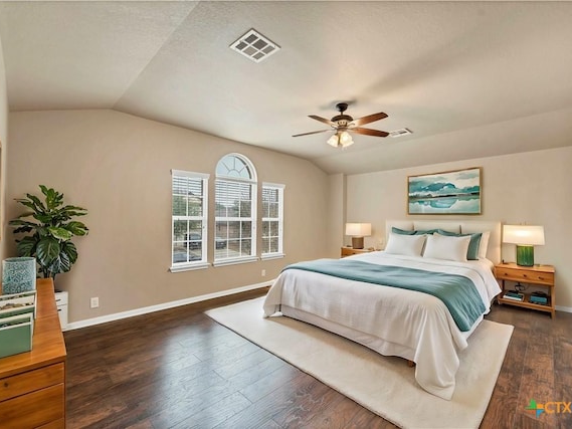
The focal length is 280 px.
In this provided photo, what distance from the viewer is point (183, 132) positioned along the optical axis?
430 centimetres

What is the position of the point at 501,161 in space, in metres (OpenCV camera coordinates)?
(3.50, -0.86, 4.51)

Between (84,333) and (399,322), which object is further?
(84,333)

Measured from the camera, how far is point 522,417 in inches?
73.6

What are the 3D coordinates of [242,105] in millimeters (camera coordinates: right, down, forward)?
(-527, -1327, 3443)

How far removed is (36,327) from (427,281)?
3.09m

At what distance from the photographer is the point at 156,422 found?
188cm

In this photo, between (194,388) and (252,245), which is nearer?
(194,388)

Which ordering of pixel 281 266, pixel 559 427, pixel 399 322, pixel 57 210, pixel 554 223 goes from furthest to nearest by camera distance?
pixel 281 266, pixel 554 223, pixel 57 210, pixel 399 322, pixel 559 427

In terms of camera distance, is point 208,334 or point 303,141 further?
point 303,141

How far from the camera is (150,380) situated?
2.34 metres

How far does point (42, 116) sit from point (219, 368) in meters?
3.36

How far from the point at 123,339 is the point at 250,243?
2.62 m

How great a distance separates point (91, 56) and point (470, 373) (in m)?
4.11

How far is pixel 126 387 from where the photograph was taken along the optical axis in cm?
225

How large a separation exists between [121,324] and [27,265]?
186cm

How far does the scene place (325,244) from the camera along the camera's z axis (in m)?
6.81

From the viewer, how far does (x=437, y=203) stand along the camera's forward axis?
5130 millimetres

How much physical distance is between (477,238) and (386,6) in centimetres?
385

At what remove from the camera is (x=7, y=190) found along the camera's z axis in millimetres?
2980

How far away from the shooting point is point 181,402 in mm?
2077

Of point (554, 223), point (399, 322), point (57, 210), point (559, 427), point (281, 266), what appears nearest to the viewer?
point (559, 427)

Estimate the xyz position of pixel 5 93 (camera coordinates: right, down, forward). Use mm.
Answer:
(-2457, -1056, 2501)
